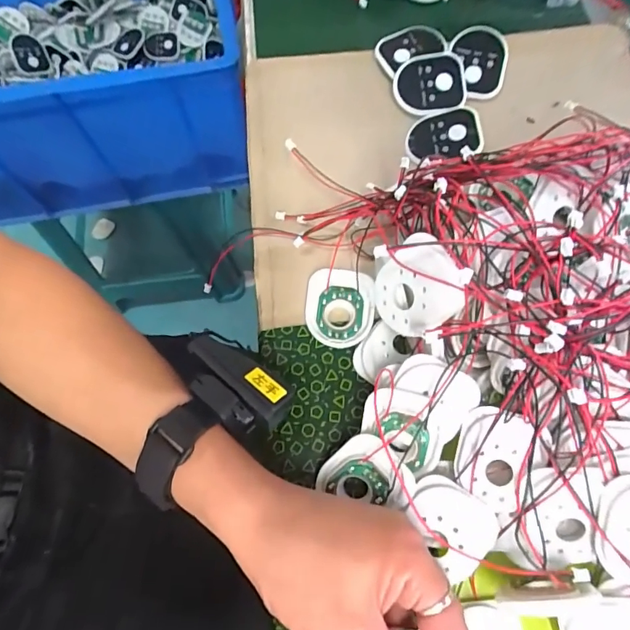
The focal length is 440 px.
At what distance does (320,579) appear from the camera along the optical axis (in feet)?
0.638

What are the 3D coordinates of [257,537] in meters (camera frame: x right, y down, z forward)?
(-0.028, 0.107, 0.213)

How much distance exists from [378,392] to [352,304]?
0.073 metres

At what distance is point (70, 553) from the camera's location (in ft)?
1.216

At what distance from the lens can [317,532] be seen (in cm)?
21.2

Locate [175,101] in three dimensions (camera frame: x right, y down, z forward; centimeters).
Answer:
(-16.5, -25.4, 52.7)

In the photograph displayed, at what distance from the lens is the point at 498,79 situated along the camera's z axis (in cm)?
36.5

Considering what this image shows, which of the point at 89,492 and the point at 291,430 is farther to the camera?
the point at 89,492

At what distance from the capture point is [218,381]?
25.6cm

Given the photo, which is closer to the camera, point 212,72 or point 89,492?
point 89,492

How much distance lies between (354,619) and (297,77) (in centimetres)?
39.0

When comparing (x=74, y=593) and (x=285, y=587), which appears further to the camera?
(x=74, y=593)

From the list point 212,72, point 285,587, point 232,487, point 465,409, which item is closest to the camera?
point 285,587

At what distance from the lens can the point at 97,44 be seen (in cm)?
77.4

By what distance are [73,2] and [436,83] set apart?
30.91 inches

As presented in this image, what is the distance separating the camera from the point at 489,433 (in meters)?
0.250

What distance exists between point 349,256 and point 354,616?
0.736 ft

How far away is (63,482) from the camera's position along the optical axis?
0.384m

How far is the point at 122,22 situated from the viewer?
31.48 inches

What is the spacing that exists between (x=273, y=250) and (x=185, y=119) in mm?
327

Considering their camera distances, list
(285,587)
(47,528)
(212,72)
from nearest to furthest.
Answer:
1. (285,587)
2. (47,528)
3. (212,72)

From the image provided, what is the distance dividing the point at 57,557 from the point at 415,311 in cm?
35.6

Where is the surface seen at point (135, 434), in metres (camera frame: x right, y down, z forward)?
(-0.104, 0.070, 0.258)
